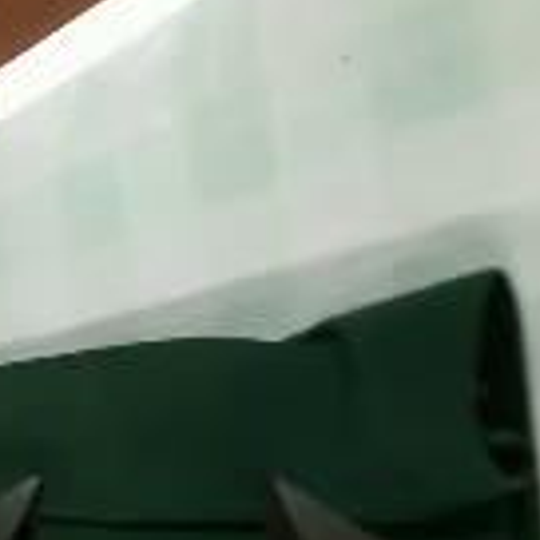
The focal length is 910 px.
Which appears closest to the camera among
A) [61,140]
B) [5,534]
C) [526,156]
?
[5,534]

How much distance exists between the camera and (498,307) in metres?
0.276

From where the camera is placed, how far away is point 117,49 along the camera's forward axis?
371mm

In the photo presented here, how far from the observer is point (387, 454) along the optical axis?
0.289m

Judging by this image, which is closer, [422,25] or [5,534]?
[5,534]

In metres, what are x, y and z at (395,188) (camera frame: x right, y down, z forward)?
(0.039, -0.025, 0.296)

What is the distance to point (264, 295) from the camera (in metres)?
0.324

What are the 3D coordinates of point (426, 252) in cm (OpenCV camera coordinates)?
(4.7, -0.5, 28.9)

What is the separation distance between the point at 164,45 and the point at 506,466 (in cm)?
19.8

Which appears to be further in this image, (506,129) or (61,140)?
(61,140)

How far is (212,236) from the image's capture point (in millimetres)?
339

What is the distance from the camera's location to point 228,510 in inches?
12.51

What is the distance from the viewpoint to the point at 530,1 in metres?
0.275

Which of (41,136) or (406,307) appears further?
(41,136)

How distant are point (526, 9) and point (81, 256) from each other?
0.641 feet

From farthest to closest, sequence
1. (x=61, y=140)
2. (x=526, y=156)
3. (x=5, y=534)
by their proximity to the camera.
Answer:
(x=61, y=140), (x=526, y=156), (x=5, y=534)

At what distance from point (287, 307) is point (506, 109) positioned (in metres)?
0.094

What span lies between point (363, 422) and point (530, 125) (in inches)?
3.98

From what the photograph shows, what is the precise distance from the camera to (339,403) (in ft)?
0.985

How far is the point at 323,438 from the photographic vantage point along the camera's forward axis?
30.2 cm

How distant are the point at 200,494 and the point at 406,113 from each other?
0.148 m

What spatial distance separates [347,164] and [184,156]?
0.071 metres

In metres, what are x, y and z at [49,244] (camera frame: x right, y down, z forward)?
(-0.096, -0.012, 0.392)
